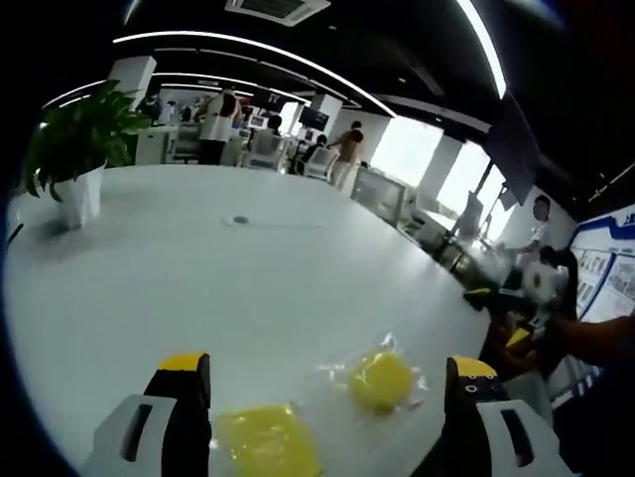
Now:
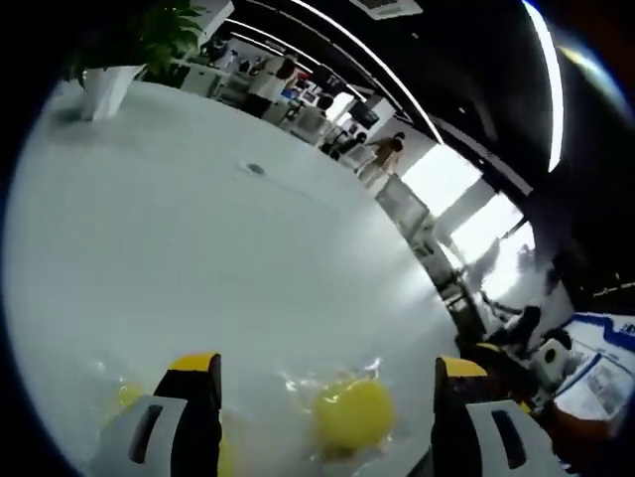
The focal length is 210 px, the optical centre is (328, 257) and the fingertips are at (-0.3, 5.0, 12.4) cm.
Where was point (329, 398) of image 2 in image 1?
[359, 372]
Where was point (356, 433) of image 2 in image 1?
[387, 396]
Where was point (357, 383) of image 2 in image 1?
[379, 356]
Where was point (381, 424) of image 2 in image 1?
[406, 383]
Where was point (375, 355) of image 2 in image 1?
[389, 332]
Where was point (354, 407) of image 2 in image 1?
[379, 374]
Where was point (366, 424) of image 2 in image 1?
[393, 385]
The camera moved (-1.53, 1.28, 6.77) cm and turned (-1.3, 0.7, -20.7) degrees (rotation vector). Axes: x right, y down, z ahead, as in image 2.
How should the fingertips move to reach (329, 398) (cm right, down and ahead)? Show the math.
Match in image 1: (359, 372)
Lens distortion: too large to triangulate
Depth by eye ≈ 15.3 cm
Right of the camera ≈ 0.2 cm
Down from the camera ≈ 12.2 cm
From the fingertips = (right, down, depth) − fingertips = (0.2, 12.2, 15.3) − (-0.3, 5.0, 12.4) = (0.5, 7.2, 2.9) cm
Would closing now pinch that exact spot? no
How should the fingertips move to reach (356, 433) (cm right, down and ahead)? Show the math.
Match in image 1: (387, 396)
Lens distortion: too large to triangulate
Depth by eye ≈ 13.7 cm
Right of the camera ≈ 2.5 cm
Down from the camera ≈ 15.6 cm
From the fingertips = (right, down, depth) − fingertips = (2.5, 15.6, 13.7) − (-0.3, 5.0, 12.4) = (2.8, 10.6, 1.3) cm
Would closing now pinch that exact spot? no
